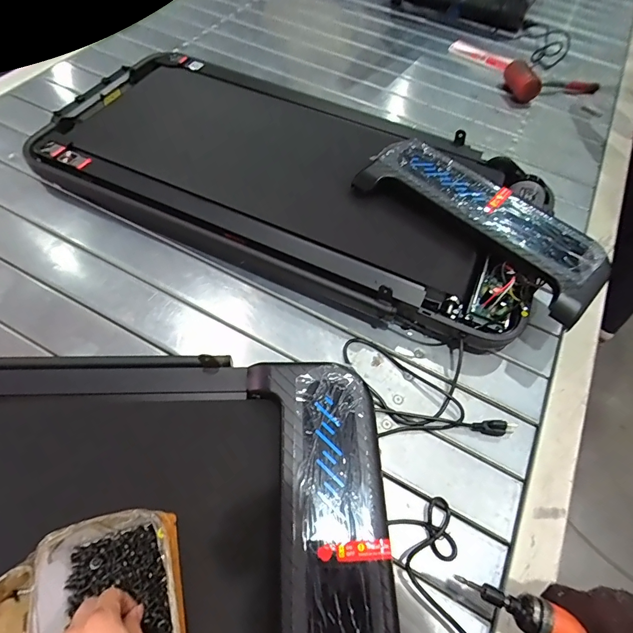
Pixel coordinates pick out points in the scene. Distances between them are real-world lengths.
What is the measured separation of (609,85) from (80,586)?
185.7 centimetres

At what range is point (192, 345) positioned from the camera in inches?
28.70

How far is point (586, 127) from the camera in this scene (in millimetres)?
1161

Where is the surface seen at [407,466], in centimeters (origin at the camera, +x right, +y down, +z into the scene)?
(14.6, 24.1, 62.7)

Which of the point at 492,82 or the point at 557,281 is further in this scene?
the point at 492,82

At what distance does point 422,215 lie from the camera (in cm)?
82.3

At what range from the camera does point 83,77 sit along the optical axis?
3.887 ft

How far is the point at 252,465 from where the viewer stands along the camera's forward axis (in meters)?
0.561

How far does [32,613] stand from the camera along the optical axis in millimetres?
397

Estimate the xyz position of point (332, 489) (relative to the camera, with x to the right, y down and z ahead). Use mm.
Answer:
(21, 221, 500)

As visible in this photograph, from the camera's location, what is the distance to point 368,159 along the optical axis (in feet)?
2.790

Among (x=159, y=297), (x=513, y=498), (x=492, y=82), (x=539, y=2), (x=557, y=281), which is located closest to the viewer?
(x=513, y=498)

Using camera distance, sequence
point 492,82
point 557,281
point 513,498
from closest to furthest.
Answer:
point 513,498, point 557,281, point 492,82

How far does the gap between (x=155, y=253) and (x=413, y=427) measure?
635mm

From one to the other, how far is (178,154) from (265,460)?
0.819 meters

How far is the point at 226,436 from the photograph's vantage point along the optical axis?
569 millimetres

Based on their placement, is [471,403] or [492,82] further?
[492,82]

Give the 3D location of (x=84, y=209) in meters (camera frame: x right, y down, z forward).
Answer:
(-0.523, -0.241, 0.881)

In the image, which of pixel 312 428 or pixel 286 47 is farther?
pixel 286 47

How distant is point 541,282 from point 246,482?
0.640 m

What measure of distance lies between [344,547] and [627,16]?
201.1 centimetres

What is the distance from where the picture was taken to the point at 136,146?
1011 mm

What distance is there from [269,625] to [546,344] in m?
0.692
